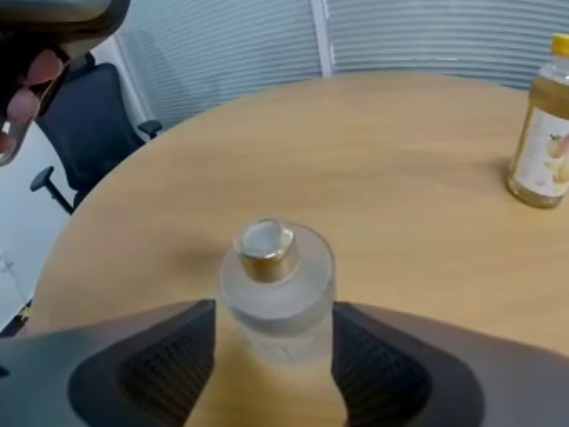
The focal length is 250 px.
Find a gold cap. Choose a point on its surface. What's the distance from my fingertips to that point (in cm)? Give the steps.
Where the fingertips would meet: pixel (252, 298), depth: about 10.7 cm
Gold cap: pixel (266, 247), depth: about 11.4 cm
Ahead = object depth - fingertip depth = 11.4 - 10.7 = 0.7 cm
Right of the fingertips: about 0.6 cm
Down from the fingertips: about -2.2 cm
Total distance = sqrt(ahead^2 + right^2 + down^2) = sqrt(0.7^2 + 0.6^2 + (-2.2)^2) = 2.4 cm
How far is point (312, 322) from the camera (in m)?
0.116
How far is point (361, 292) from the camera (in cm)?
18.0
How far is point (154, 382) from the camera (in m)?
0.061
